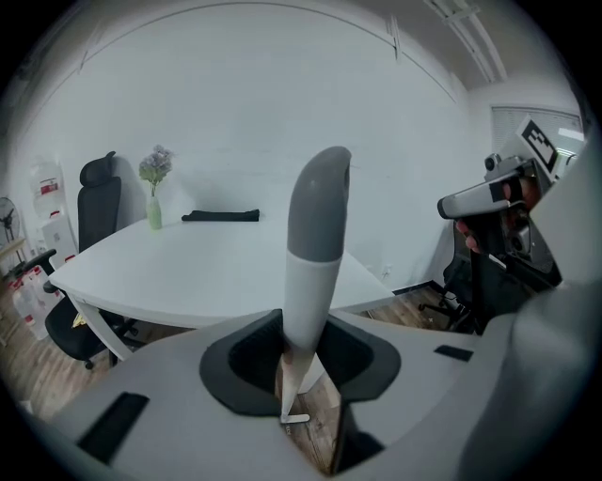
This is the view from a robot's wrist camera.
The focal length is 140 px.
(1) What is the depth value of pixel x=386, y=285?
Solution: Measured from the camera, pixel x=386, y=285 is 123.1 cm away.
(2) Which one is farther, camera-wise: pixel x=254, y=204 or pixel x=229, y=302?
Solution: Comparing how far pixel x=254, y=204 and pixel x=229, y=302 are from the camera, the farther is pixel x=254, y=204.
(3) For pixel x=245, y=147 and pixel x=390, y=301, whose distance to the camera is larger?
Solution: Checking pixel x=245, y=147 against pixel x=390, y=301, the farther from the camera turns out to be pixel x=245, y=147.
